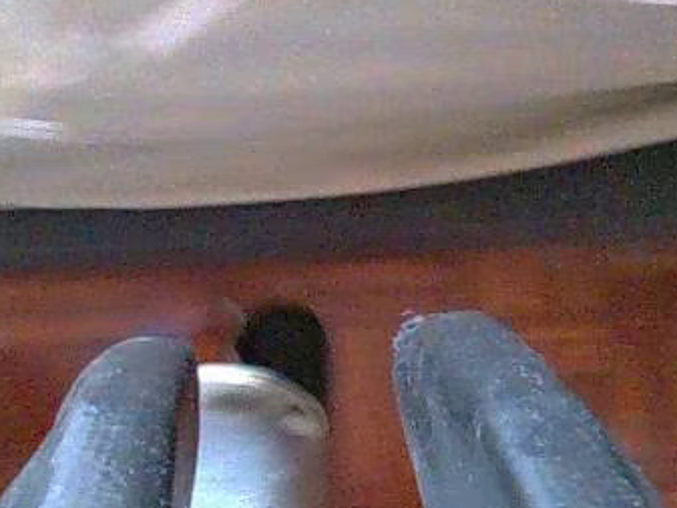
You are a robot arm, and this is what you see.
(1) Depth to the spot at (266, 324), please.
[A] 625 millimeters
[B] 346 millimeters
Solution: A
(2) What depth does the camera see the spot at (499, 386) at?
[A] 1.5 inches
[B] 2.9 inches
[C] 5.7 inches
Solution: B
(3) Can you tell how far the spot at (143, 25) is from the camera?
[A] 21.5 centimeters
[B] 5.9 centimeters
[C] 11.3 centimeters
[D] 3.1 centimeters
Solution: A
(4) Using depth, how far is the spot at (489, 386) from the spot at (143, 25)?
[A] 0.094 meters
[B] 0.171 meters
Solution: B
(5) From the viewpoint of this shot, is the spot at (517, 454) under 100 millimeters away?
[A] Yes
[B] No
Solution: A
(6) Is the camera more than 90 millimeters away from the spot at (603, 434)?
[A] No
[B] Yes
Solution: A
